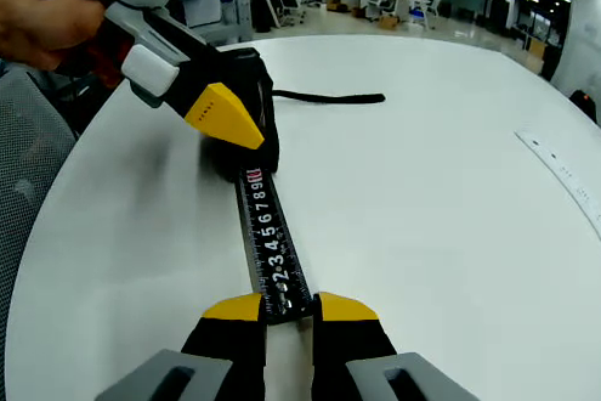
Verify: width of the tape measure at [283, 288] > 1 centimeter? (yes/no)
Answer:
Yes
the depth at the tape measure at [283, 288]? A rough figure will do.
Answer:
Maybe 0.11 meters.
